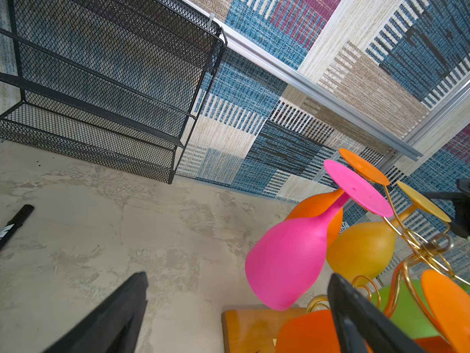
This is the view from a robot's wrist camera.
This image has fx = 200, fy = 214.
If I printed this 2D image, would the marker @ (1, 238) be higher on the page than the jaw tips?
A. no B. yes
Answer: B. yes
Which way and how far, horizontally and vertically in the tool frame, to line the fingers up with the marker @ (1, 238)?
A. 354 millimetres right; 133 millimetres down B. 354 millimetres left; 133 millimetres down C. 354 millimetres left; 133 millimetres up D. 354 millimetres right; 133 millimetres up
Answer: B. 354 millimetres left; 133 millimetres down
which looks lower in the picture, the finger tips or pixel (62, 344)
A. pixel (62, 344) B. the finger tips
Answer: A. pixel (62, 344)
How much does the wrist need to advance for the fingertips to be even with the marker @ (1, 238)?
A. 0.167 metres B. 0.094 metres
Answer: A. 0.167 metres
